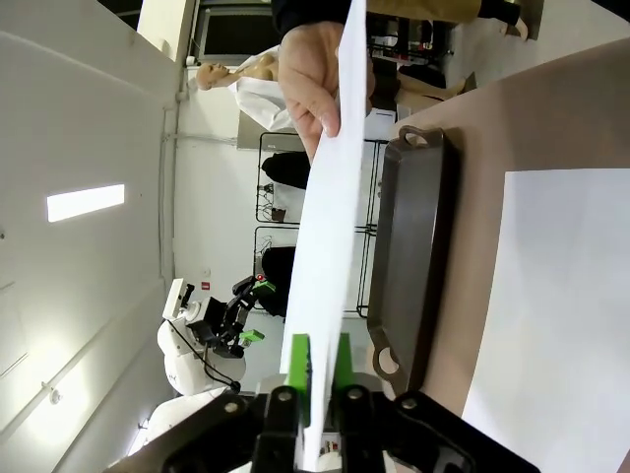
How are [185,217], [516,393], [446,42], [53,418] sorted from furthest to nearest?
[185,217]
[446,42]
[53,418]
[516,393]

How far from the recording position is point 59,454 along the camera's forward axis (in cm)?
174.3

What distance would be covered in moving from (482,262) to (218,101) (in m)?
4.424

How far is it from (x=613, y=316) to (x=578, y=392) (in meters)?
0.060

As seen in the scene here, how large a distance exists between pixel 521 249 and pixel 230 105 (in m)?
4.412

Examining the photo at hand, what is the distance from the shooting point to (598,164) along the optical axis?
0.179m

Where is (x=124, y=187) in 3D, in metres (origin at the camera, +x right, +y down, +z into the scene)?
(-1.870, -0.585, 3.075)

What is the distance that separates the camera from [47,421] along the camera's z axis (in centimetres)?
169.4

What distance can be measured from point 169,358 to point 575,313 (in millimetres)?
673

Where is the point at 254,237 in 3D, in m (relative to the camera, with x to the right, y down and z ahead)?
(-0.793, -0.127, 4.467)

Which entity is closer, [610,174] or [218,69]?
[610,174]

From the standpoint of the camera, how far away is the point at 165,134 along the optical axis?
3929 millimetres

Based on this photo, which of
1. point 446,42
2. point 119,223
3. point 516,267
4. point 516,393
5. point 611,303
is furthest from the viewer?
point 119,223

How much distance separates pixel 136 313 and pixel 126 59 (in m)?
2.572

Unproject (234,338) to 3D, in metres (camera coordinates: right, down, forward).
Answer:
(-0.151, 0.166, 0.627)

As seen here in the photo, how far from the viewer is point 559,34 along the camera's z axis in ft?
3.469

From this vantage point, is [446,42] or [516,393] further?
[446,42]

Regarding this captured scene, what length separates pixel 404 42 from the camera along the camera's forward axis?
2410mm

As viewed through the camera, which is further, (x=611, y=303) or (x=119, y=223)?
(x=119, y=223)

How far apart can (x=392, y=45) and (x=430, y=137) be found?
2563mm

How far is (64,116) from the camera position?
6.267 feet

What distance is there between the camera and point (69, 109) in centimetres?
195.3

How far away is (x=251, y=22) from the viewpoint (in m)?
3.918
